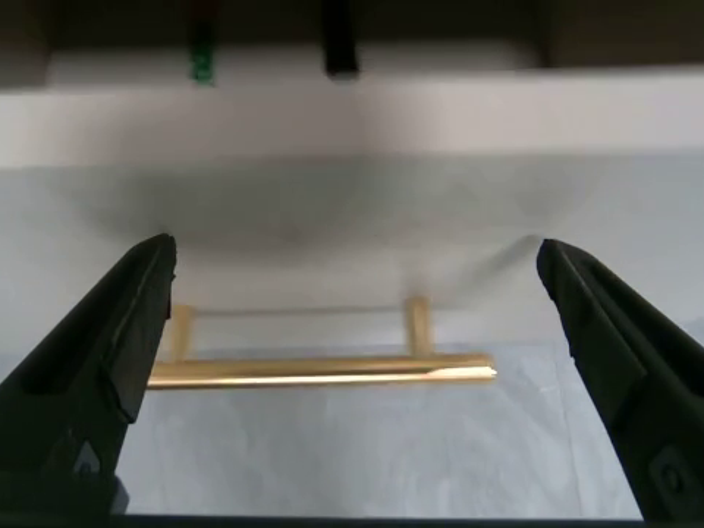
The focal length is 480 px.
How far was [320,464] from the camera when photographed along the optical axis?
23.49 inches

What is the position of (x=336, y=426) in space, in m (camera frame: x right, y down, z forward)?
(-0.021, 0.207, 0.614)

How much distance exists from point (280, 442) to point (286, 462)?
2.6cm

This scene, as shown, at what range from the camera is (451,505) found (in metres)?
0.575

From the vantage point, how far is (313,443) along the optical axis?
60.6cm

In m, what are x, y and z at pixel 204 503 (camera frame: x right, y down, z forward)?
(-0.182, 0.296, 0.580)

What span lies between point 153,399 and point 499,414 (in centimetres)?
45.2

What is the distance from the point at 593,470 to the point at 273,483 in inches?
15.41

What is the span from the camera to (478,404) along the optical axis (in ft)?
2.047

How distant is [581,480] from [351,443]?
0.921 ft

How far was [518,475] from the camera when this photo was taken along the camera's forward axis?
1.939ft

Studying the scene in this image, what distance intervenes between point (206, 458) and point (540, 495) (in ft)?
1.354

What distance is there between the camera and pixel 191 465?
1.967ft

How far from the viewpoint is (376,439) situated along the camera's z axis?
0.608 metres

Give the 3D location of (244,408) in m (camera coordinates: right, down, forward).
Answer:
(-0.142, 0.189, 0.621)

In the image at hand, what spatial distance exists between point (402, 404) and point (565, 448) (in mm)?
206

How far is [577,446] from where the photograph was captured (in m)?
0.609

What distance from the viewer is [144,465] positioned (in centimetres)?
59.9
